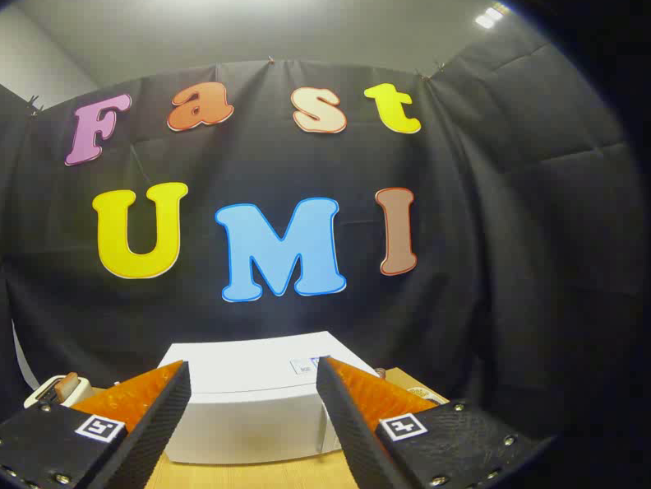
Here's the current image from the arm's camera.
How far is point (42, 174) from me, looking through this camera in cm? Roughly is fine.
51
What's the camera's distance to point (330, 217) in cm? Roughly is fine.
76
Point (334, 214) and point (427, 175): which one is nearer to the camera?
point (334, 214)
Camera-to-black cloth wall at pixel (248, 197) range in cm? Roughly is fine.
71
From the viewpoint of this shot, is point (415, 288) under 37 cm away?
no
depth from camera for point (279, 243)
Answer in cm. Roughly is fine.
71
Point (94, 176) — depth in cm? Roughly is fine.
59
